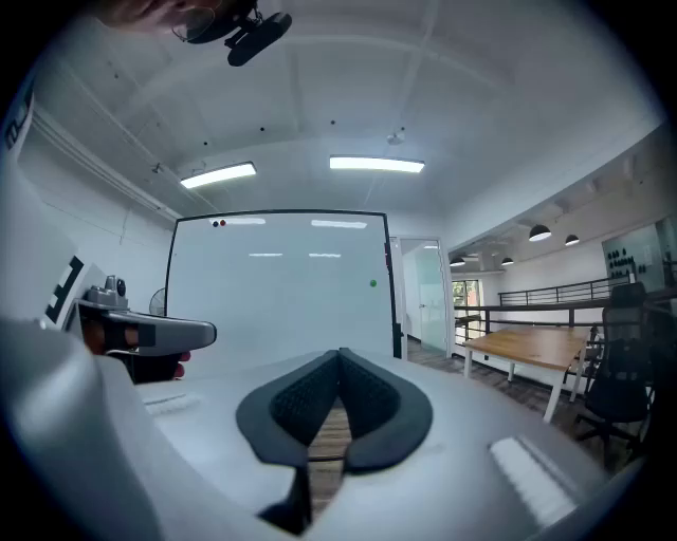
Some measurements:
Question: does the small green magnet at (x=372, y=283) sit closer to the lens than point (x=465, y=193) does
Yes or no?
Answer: yes

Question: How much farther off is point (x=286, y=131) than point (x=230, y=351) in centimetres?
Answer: 123 centimeters

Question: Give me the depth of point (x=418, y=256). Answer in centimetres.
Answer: 334 centimeters

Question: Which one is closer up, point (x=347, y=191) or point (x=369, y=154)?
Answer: point (x=369, y=154)

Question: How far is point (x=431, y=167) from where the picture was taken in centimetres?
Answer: 229 centimeters

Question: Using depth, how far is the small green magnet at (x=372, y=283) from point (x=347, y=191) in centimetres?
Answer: 266 centimeters

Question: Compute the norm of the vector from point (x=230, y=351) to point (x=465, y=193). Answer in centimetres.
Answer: 363 centimeters

